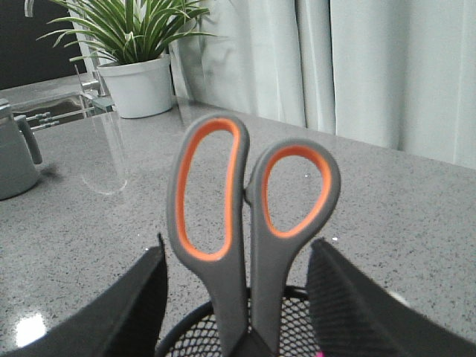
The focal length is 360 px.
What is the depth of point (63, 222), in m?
0.459
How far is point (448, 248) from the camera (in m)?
0.317
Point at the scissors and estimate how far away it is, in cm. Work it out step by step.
Position in the image: (275, 247)
Edge pixels: (167, 210), (293, 258)
Apparent size = sqrt((293 - 167)^2 + (258 - 210)^2) = 135 px
Real size: about 3.9 cm
Distance = focal length * real size / apparent size = 360 * 3.9 / 135 = 10.4 cm
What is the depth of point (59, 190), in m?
0.560
